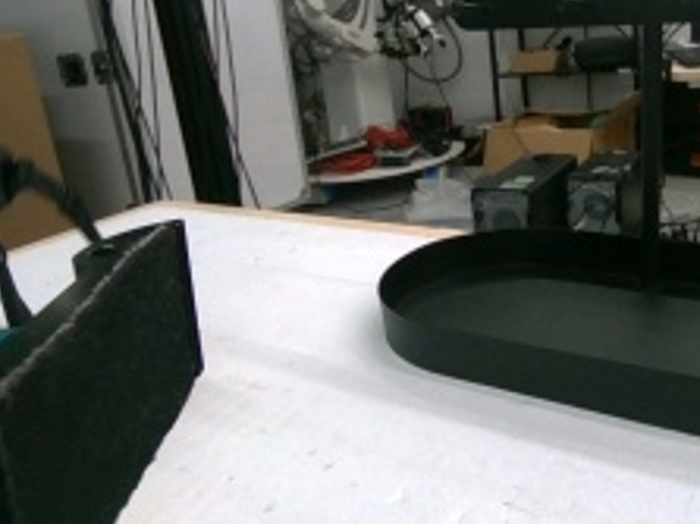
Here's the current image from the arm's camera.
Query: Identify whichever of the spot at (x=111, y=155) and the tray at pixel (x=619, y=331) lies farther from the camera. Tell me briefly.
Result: The spot at (x=111, y=155) lies farther out.
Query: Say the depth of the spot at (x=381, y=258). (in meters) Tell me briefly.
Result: 0.55 m or so.
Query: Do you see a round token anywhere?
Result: no
